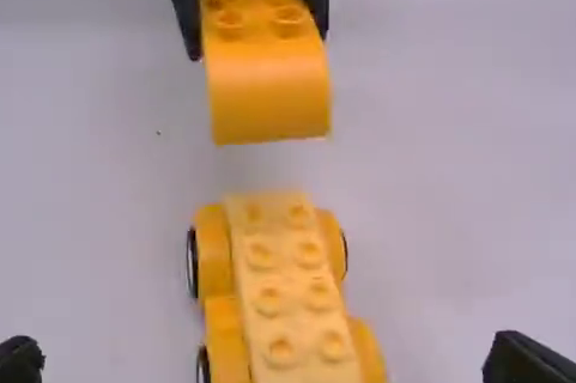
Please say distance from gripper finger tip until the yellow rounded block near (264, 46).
8.1 cm.
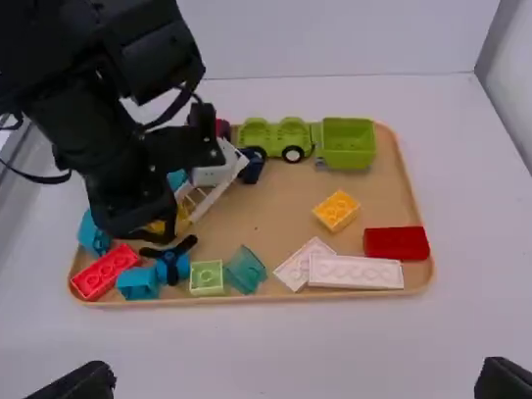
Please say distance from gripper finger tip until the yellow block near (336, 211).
34.9 cm.
